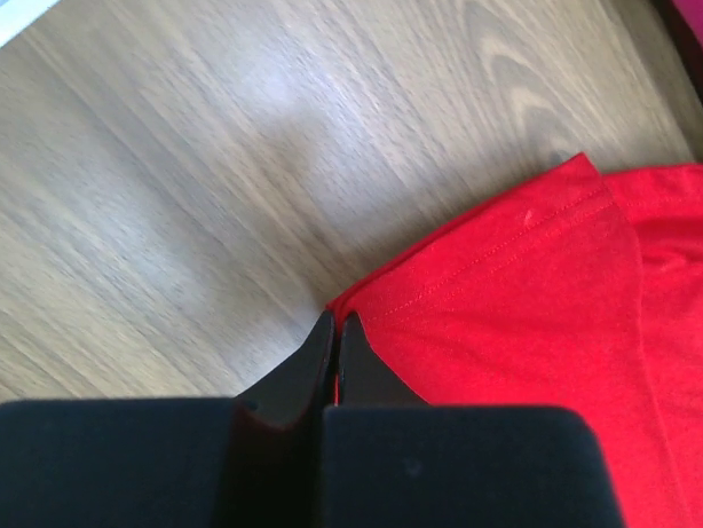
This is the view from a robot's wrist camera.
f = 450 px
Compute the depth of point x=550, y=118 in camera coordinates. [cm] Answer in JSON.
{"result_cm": 17.5}
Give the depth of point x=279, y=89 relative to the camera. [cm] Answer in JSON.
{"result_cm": 15.7}
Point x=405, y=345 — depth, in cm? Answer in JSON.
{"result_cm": 17.3}
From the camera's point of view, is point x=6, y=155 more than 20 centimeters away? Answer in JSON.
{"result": false}
